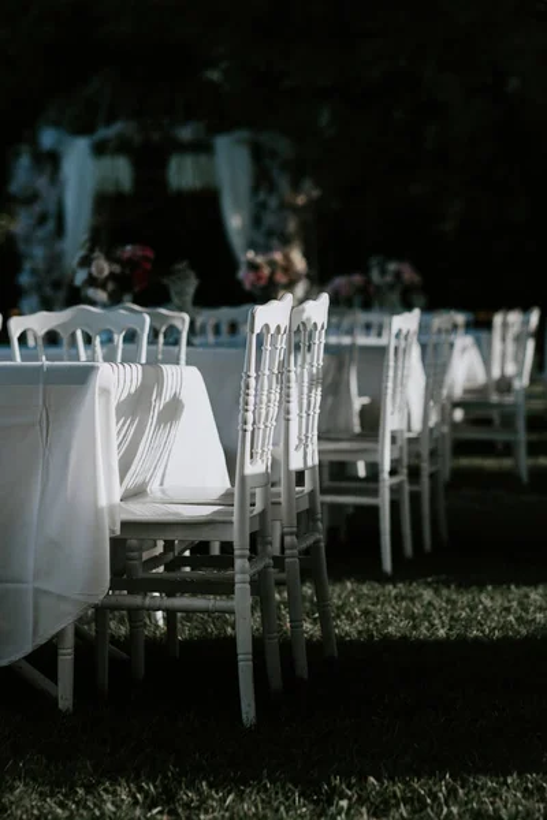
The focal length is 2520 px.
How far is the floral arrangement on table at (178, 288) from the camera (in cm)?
1025.1
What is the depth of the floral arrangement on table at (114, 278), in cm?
1035.3
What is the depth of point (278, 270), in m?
12.39
